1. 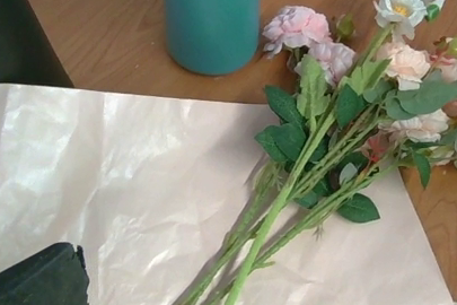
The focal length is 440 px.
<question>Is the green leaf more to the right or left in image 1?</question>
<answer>right</answer>
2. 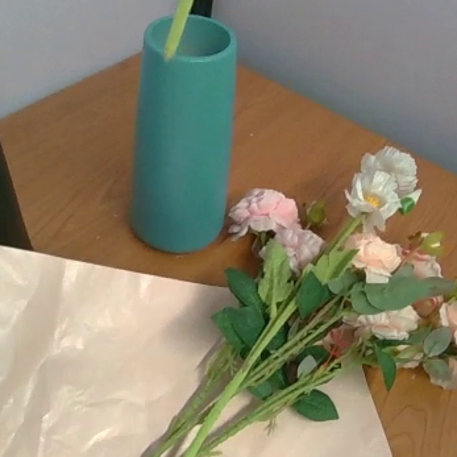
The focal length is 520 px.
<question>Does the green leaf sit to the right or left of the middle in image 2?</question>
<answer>right</answer>
